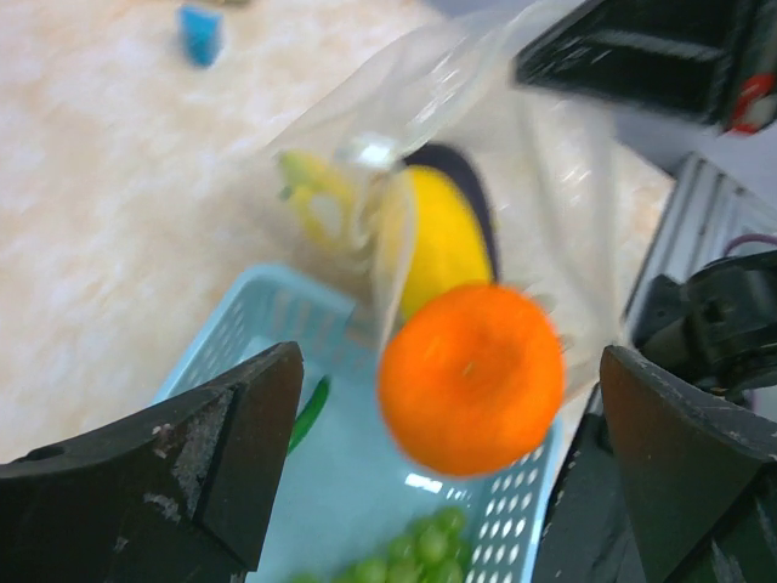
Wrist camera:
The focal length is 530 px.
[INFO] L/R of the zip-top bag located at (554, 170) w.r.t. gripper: Right
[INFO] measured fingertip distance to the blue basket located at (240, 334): 22.0 cm
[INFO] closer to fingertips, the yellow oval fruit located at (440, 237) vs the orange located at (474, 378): The orange
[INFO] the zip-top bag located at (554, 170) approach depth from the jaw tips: 11.5 cm
